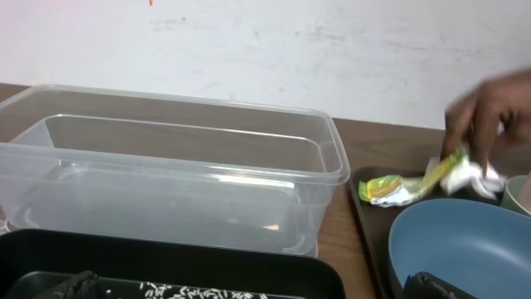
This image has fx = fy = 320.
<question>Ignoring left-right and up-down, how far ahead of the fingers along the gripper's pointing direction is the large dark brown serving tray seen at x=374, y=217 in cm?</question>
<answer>23.1 centimeters</answer>
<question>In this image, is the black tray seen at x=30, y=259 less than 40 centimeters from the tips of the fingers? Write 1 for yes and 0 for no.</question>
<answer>1</answer>
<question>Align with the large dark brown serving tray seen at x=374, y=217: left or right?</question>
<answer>Right</answer>
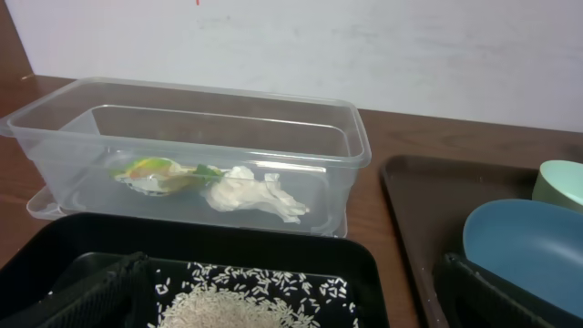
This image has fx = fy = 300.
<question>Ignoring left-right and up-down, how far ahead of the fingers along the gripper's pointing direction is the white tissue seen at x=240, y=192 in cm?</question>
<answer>17.2 centimeters</answer>
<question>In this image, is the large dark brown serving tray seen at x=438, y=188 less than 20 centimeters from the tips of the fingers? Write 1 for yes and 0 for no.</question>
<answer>0</answer>
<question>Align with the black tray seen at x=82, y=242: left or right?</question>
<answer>Left</answer>
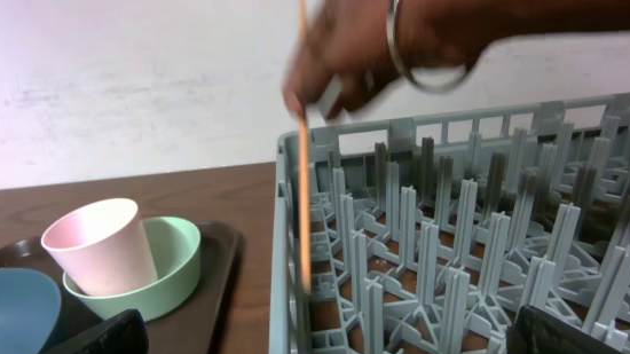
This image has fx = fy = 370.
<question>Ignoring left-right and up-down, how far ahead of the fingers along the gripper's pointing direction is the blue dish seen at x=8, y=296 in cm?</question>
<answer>20.0 centimeters</answer>
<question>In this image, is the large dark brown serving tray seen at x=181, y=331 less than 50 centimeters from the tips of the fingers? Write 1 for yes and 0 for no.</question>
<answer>1</answer>
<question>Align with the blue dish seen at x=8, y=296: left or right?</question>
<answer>Left</answer>
